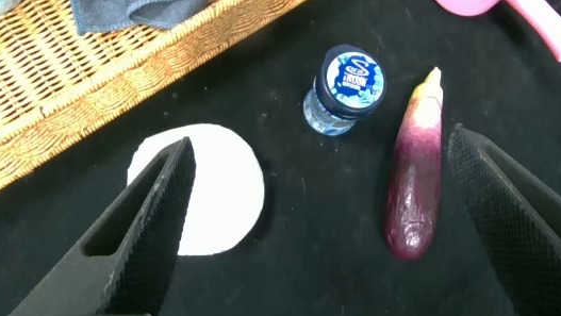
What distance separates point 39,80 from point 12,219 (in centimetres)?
11.3

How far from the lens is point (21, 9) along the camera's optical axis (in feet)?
0.947

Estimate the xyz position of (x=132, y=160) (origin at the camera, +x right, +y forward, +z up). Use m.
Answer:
(-0.122, 0.288, -0.002)

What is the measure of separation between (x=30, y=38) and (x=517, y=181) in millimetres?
350

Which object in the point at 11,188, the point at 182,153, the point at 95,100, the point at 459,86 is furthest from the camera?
the point at 459,86

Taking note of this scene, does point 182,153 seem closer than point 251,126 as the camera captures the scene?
Yes

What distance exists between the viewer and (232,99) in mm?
300

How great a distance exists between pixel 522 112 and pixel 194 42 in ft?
1.003

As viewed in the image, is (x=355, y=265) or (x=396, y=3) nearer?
(x=355, y=265)

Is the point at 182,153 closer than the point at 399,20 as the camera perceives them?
Yes

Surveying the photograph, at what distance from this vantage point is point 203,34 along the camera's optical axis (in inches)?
10.17

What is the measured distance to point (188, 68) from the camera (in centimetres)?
29.4

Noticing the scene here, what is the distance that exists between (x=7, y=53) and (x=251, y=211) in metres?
0.236

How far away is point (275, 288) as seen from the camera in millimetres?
282

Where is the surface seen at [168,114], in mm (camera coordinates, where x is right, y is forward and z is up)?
(-94, 295, 37)

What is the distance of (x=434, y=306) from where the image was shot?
0.288 m

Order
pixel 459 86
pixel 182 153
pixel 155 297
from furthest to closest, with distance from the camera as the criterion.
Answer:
1. pixel 459 86
2. pixel 182 153
3. pixel 155 297

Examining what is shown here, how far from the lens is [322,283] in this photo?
285mm

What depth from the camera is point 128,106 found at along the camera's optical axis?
288 millimetres

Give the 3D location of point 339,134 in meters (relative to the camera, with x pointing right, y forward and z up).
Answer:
(0.052, 0.301, 0.021)

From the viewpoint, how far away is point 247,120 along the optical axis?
299mm

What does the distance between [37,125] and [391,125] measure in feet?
0.889

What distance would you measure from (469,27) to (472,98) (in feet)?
0.237
